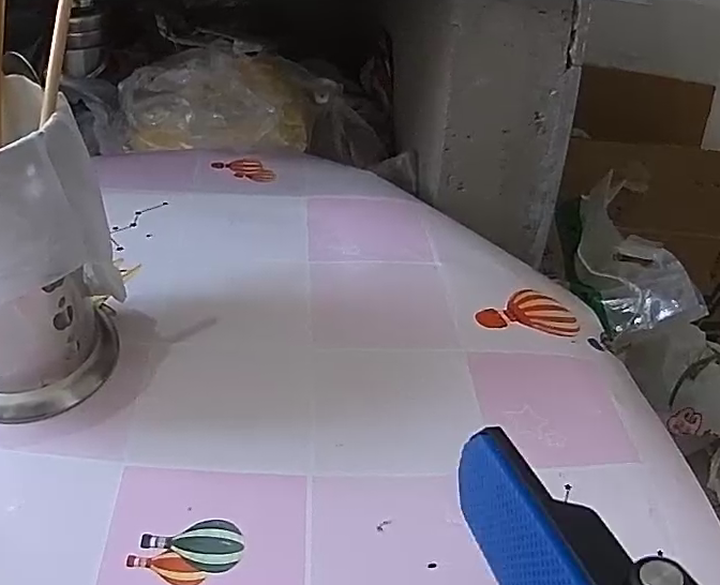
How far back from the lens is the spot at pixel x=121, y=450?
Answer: 13.1 inches
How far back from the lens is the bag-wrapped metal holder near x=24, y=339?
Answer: 12.6 inches
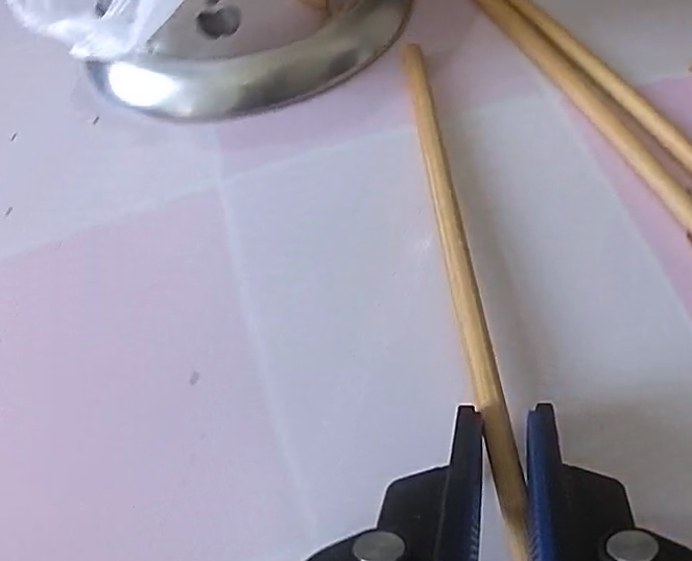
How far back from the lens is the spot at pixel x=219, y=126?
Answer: 7.2 inches
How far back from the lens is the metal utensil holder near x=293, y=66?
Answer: 7.1 inches
